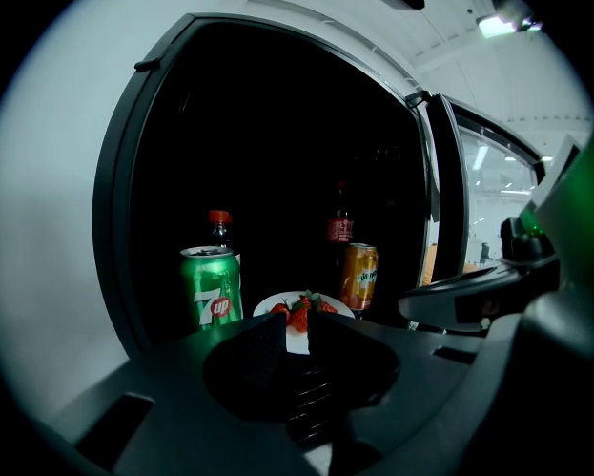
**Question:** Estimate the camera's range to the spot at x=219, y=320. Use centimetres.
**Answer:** Looks like 11.1 cm.

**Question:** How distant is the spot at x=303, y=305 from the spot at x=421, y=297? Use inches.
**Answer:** About 5.7 in, straight-line.

